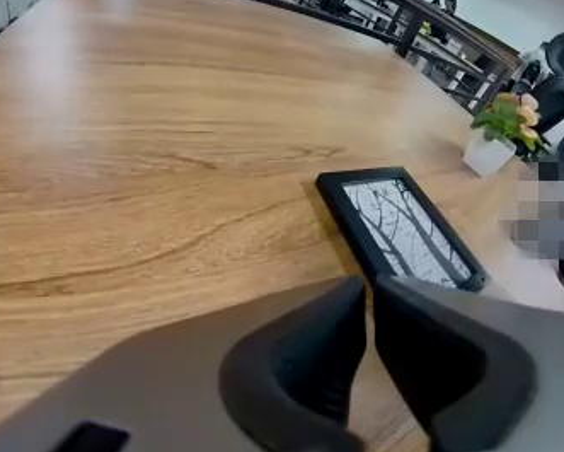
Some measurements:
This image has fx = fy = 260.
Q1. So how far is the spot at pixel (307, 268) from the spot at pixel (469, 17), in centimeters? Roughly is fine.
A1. approximately 582 centimeters

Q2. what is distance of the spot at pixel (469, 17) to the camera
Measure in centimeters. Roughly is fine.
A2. approximately 290 centimeters

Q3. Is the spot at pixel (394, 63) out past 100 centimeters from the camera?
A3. no

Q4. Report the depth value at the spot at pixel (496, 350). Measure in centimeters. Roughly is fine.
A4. approximately 5 centimeters

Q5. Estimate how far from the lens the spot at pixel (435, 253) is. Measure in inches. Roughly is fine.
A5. approximately 8 inches

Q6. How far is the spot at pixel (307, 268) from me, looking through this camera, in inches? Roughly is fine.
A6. approximately 7 inches

